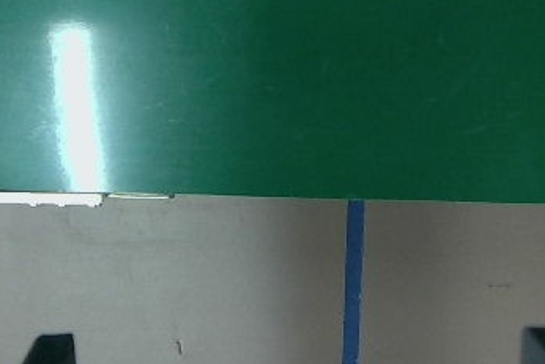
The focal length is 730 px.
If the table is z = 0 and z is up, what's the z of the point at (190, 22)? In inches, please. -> 2.6 inches
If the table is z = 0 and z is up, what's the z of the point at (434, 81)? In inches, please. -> 2.6 inches
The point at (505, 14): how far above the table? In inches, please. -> 2.6 inches
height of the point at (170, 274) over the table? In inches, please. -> 0.0 inches
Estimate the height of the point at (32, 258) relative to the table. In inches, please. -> 0.0 inches
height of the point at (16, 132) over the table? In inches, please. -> 2.7 inches
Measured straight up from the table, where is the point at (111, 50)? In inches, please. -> 2.6 inches
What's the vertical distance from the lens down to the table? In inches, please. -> 16.0 inches
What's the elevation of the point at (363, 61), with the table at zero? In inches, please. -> 2.6 inches
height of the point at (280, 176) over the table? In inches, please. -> 2.7 inches
